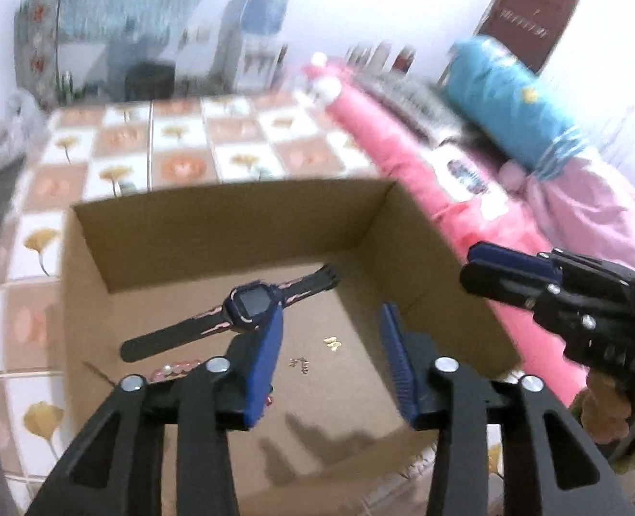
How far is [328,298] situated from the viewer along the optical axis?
0.31m

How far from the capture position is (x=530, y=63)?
5.521 feet

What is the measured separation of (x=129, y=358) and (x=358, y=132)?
1.691 feet

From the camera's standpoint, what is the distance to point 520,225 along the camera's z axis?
491mm

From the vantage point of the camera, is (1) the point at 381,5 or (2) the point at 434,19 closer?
(1) the point at 381,5

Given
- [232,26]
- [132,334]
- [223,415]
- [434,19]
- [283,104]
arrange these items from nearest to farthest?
1. [223,415]
2. [132,334]
3. [283,104]
4. [232,26]
5. [434,19]

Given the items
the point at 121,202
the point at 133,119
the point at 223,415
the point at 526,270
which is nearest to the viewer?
the point at 223,415

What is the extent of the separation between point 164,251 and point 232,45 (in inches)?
69.60

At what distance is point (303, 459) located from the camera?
0.21 metres

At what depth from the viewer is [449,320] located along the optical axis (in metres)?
0.25

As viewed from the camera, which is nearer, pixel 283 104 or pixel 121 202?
pixel 121 202

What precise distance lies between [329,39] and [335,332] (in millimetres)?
2071

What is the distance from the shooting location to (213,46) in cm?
142.4

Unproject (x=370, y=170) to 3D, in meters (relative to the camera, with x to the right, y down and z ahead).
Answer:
(0.086, -0.141, 0.458)

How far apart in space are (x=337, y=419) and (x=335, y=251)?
19.0 cm

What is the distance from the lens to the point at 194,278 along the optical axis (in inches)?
10.81

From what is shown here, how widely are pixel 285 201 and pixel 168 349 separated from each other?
6.56 inches

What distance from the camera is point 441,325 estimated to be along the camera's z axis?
26.4cm

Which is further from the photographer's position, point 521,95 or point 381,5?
point 381,5

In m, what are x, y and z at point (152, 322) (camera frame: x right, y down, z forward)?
(-0.151, 0.061, 0.236)

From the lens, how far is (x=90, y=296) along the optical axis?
0.18 meters

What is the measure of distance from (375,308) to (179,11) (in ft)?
6.16

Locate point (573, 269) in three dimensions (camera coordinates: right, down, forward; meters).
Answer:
(0.151, 0.010, 0.127)
